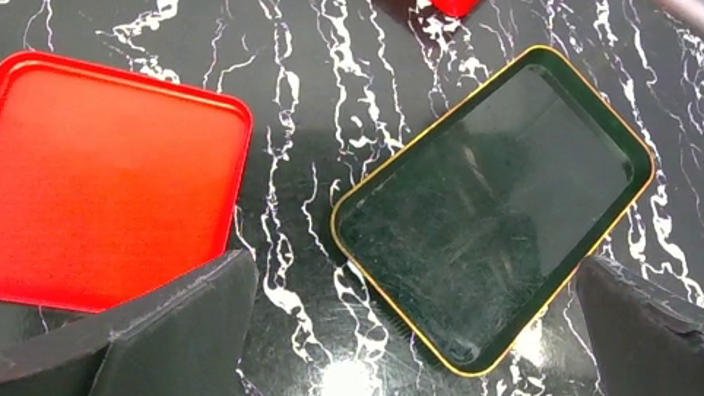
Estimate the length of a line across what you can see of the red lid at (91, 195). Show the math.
Actual span: about 18.8 cm
Edges: (68, 307), (119, 70)
Apparent span = sqrt((119 - 68)^2 + (307 - 70)^2) = 242 px
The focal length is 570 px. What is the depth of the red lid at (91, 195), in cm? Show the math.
Distance from the camera = focal length * actual span / apparent span = 570 * 18.8 / 242 = 44.3 cm
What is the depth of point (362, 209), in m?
0.480
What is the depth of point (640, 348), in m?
0.114
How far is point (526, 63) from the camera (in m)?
0.588
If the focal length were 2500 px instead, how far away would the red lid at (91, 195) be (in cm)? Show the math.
Distance from the camera = focal length * actual span / apparent span = 2500 * 18.8 / 242 = 194.2 cm
